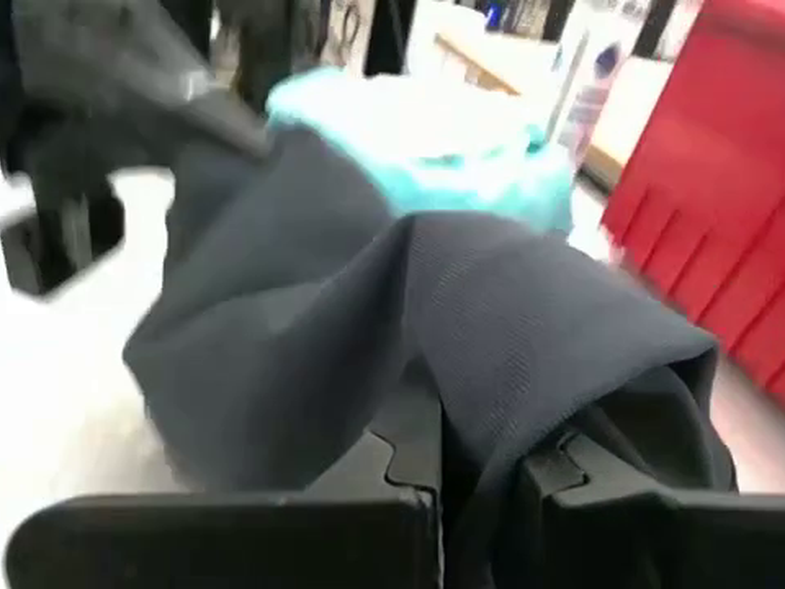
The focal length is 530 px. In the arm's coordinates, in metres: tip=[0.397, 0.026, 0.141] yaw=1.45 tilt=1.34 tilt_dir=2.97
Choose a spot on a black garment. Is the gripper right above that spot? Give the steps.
Black garment: at (416, 328)
Going straight down, the gripper lands at: (453, 387)
Error right in the picture ≈ -0.012 m
Error up in the picture ≈ -0.003 m
Picture right, in the arm's axes = (cos(yaw), sin(yaw)) = (cos(1.45), sin(1.45)) = (0.121, 0.993)
Picture up, in the arm's axes = (-sin(yaw), cos(yaw)) = (-0.993, 0.121)
Move = error right · picture right + error up · picture up = -0.012 · (0.121, 0.993) + (-0.003) · (-0.993, 0.121) = (0.002, -0.012) m
Target = tip + move = (0.397, 0.026) + (0.002, -0.012) = (0.399, 0.014) m
Length of the move = √(0.002² + (-0.012)²) = 0.012 m
Lined up (within 0.02 m)? 0.012 < 0.02, so yes
